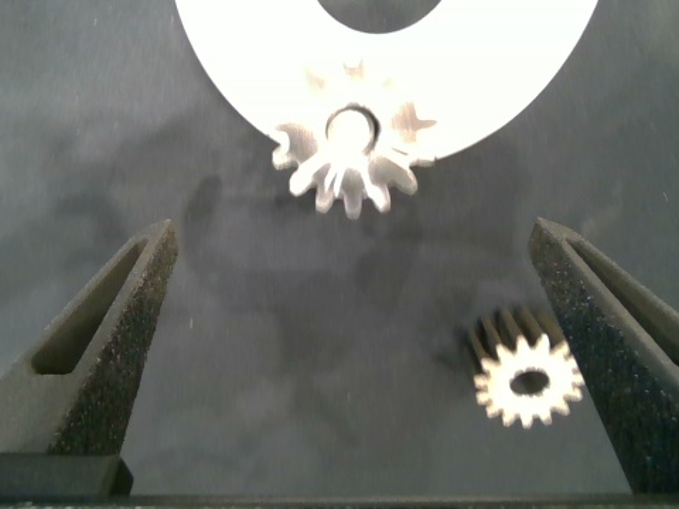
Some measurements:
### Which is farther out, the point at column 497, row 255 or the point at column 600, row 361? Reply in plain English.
The more distant is the point at column 497, row 255.

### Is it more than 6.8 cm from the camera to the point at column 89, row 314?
Yes.

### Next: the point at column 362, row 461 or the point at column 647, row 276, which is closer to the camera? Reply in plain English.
It looks like the point at column 647, row 276 is nearer.

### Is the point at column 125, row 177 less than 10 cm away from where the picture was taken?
No.

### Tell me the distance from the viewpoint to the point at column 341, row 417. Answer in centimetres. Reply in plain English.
About 22.5 cm from the camera.

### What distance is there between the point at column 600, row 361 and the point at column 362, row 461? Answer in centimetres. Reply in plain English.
16.7 cm or so.

